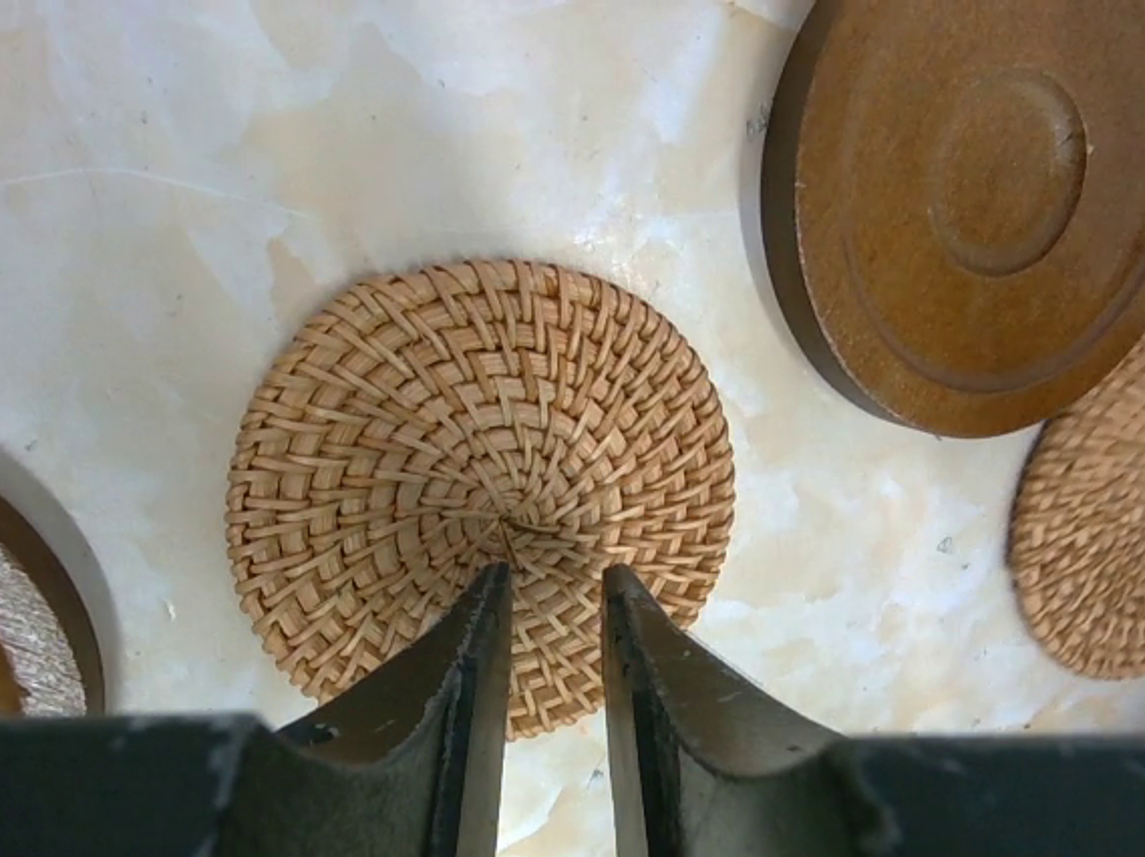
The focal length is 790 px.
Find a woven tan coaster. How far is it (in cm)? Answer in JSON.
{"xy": [475, 413], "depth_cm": 14.3}
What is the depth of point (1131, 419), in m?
0.201
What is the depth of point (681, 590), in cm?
16.6
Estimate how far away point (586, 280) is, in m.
0.144
